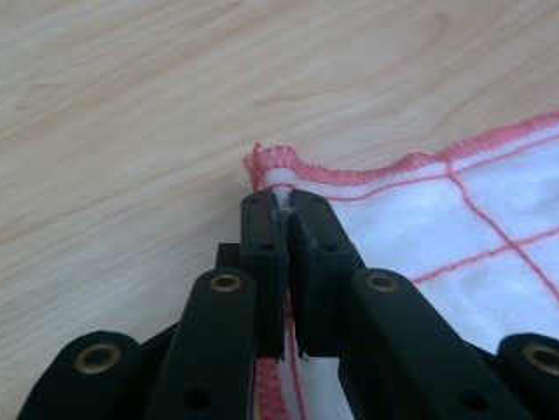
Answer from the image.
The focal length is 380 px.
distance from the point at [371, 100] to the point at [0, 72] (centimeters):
16.4
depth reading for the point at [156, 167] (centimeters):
14.2
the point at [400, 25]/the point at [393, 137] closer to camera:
point at [393, 137]
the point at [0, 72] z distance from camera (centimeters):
16.0
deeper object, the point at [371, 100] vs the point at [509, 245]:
point at [371, 100]
